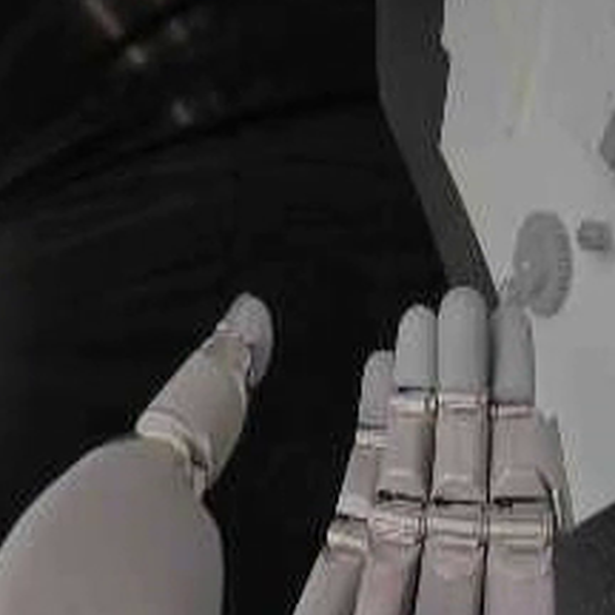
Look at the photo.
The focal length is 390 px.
### the depth at the gear at (536, 260) (metres)?
0.286

### How far away from the viewer does the spot at pixel (223, 61) sit (metres)?
1.378

### What's the range from the camera to the spot at pixel (81, 314) (metres)?
1.189

### For this image, is the spot at pixel (146, 115) less than 3.5 meters away from the camera? (yes/no)
yes

### Which is farther from the spot the photo was taken from, the spot at pixel (72, 434) or the spot at pixel (451, 129)?
spot at pixel (72, 434)

### depth of the spot at pixel (533, 106)
[metres]
0.272

### Checking: how far is the spot at pixel (152, 35) from my camera right now (metres)?
1.287

